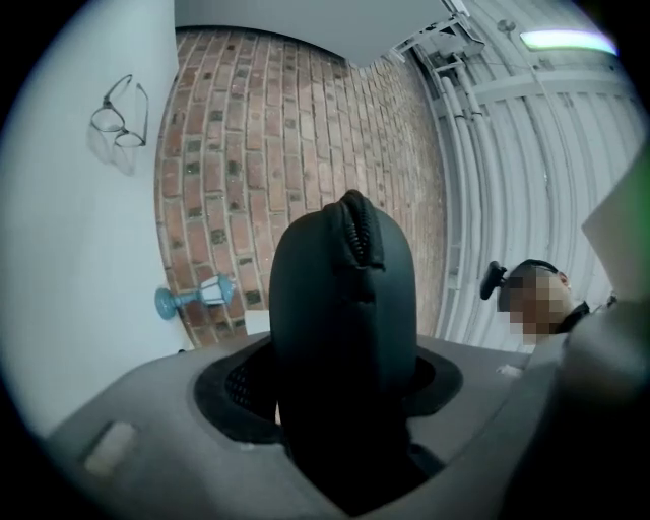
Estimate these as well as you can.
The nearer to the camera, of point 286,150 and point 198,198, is point 198,198.
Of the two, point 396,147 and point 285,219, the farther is point 396,147.
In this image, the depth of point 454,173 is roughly 1065 mm.
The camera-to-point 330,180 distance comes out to 515 mm.
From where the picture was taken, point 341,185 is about 542 mm away.
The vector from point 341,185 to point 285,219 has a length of 251 mm.
